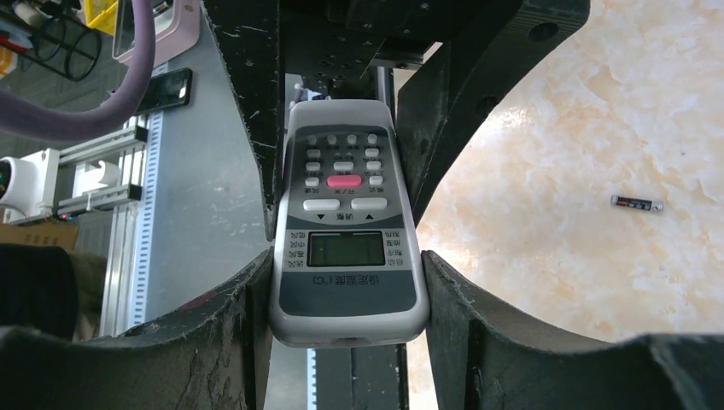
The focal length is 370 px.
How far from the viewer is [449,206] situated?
45.3 centimetres

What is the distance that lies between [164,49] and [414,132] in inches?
29.23

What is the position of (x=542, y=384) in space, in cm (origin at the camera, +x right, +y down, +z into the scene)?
(2.6, 2.5, 5.2)

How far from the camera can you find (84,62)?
2.56 metres

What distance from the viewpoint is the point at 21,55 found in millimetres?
2699

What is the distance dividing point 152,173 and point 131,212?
8.8 cm

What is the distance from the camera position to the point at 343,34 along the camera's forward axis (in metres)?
0.14

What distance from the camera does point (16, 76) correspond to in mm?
2998

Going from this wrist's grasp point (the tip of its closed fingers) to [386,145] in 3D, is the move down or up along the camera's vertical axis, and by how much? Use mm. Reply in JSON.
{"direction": "up", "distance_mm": 49}

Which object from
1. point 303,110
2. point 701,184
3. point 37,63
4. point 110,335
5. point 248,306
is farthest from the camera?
point 37,63

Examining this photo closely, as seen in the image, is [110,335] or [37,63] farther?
[37,63]

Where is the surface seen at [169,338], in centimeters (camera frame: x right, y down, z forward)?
(-3.4, 2.3, 6.4)

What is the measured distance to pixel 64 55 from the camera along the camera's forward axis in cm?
270.5

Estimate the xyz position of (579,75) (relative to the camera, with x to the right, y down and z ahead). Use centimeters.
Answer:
(24.6, -15.0, 41.4)

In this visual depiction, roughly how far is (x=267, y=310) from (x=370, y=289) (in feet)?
0.11

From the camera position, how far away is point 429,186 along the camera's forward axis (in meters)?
0.16

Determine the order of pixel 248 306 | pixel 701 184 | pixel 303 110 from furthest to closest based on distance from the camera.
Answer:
pixel 701 184 > pixel 303 110 > pixel 248 306

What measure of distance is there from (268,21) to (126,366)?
8.7 cm

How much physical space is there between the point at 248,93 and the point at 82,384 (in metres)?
0.09

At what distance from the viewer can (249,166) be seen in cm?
59.7

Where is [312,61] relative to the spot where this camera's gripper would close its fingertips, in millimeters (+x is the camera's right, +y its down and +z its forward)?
(-17, -83, 9)

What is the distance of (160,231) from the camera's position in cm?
66.2

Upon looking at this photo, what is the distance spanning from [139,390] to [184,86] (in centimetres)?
74.7

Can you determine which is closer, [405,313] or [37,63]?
[405,313]

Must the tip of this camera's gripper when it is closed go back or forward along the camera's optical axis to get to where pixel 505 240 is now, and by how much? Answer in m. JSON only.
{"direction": "forward", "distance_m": 0.269}

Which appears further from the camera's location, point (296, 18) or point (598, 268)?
point (598, 268)

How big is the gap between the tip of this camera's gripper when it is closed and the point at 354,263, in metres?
0.02
